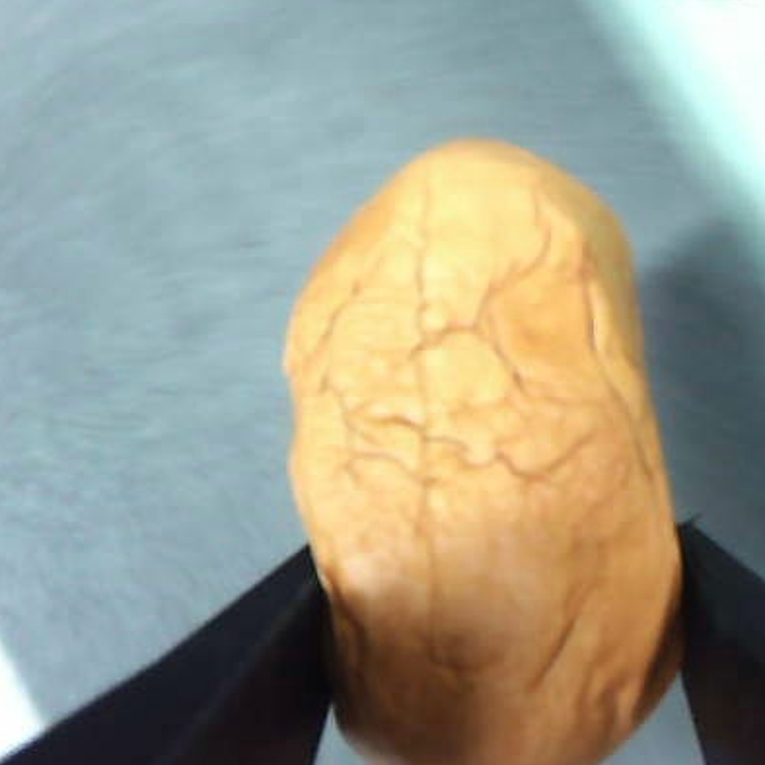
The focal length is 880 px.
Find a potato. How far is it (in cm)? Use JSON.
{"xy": [479, 577], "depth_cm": 9.6}
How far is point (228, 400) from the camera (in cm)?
22.6
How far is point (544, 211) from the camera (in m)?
0.113
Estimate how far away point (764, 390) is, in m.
0.217
